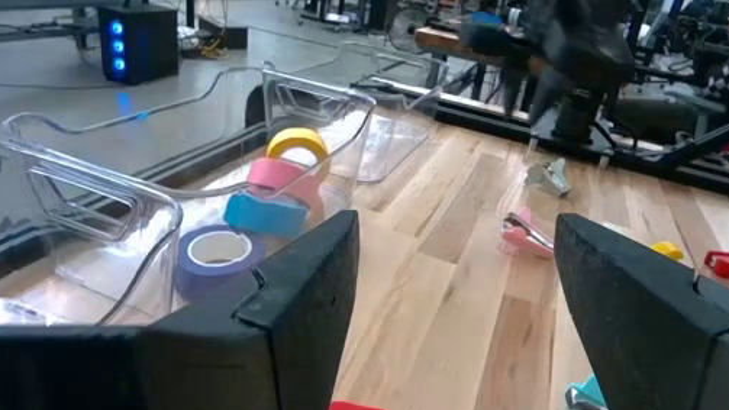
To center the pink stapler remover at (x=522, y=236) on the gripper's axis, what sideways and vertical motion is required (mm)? 91 mm right / 173 mm down
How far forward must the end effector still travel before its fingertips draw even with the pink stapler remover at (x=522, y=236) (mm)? 312 mm
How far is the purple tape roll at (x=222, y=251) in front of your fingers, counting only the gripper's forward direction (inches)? 8 in
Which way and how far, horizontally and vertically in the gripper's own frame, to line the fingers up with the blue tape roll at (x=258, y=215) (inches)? 5 in left / 4 in down
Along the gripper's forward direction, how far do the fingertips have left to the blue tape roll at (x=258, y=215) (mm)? 229 mm
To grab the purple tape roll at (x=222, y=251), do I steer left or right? left
